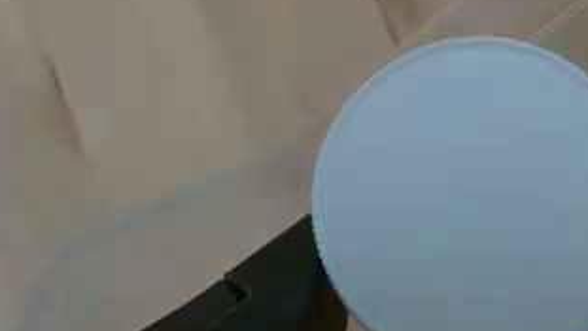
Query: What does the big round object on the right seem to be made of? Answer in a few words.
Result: Probably plastic
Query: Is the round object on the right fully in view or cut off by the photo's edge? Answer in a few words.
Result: Partly cut off
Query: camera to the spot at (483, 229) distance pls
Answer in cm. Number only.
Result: 7.7
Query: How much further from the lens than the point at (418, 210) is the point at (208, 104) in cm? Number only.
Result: 9.7
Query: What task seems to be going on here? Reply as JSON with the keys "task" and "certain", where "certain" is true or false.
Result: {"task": "handling or approaching a round, pale blue lid-like object with the gripper", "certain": false}
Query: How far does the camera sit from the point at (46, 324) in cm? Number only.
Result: 19.2
